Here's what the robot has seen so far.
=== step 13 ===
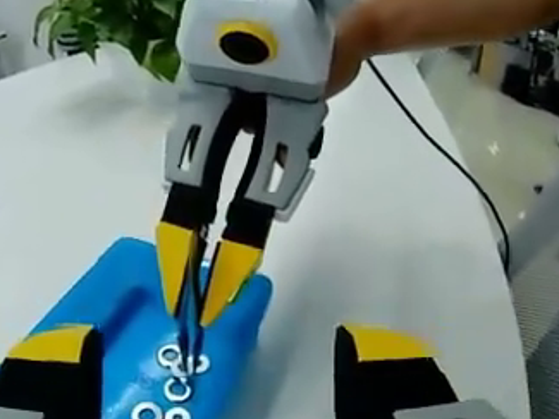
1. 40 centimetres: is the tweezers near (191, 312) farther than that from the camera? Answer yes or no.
no
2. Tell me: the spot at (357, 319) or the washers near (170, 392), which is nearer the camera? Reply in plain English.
The washers near (170, 392) is closer.
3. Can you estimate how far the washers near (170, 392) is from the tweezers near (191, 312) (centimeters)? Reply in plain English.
About 7.9 centimetres.
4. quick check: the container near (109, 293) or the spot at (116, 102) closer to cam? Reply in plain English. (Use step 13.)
That's the container near (109, 293).
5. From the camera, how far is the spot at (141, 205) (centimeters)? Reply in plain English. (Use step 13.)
Maybe 38.3 centimetres.
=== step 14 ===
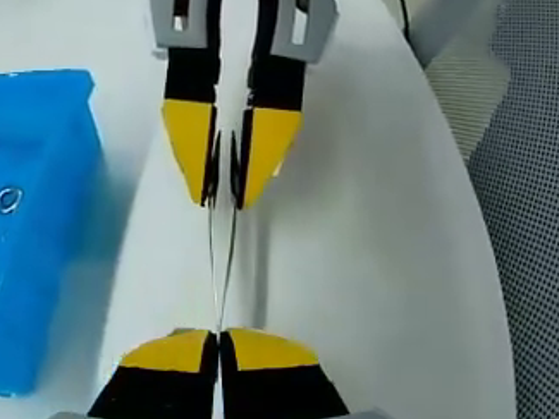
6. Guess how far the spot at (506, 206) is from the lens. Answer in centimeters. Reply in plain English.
Looks like 22.7 centimetres.
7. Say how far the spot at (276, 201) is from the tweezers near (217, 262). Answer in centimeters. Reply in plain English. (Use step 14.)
Straight line: 4.6 centimetres.
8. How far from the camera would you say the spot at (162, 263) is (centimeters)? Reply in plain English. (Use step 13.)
Estimated at 17.5 centimetres.
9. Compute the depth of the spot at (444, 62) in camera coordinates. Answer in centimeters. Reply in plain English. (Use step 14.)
30.6 centimetres from the camera.
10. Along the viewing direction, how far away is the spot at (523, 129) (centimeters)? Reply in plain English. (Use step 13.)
347.1 centimetres.
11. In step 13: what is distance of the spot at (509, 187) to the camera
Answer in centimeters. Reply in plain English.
Close to 230.2 centimetres.
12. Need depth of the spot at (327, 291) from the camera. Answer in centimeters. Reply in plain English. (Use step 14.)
That's 17.0 centimetres.
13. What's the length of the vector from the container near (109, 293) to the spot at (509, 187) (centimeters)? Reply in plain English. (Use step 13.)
My estimate is 276.9 centimetres.
